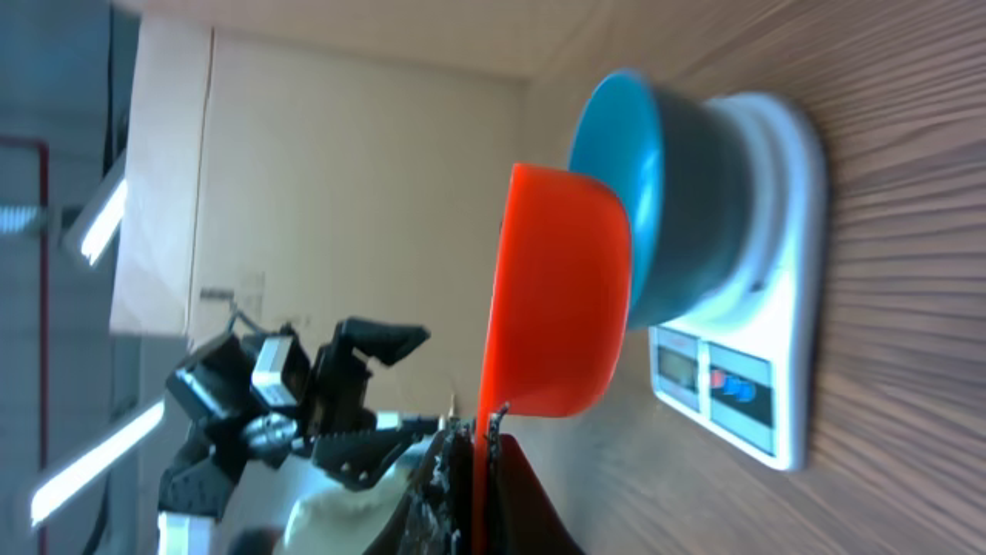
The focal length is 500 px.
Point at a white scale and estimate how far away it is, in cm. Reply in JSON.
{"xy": [731, 353], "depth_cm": 31.1}
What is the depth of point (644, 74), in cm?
51.2
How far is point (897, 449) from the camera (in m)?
0.223
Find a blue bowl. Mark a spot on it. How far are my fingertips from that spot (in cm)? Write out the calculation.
Where the fingertips would meet: at (487, 458), depth ≈ 9.5 cm
Blue bowl: at (655, 147), depth ≈ 25.1 cm
Forward = object depth - fingertip depth = 25.1 - 9.5 = 15.6 cm
Right of the fingertips ≈ 8.4 cm
Down from the fingertips ≈ -9.9 cm
Total distance = sqrt(forward^2 + right^2 + down^2) = sqrt(15.6^2 + 8.4^2 + (-9.9)^2) = 20.3 cm
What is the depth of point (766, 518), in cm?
29.9
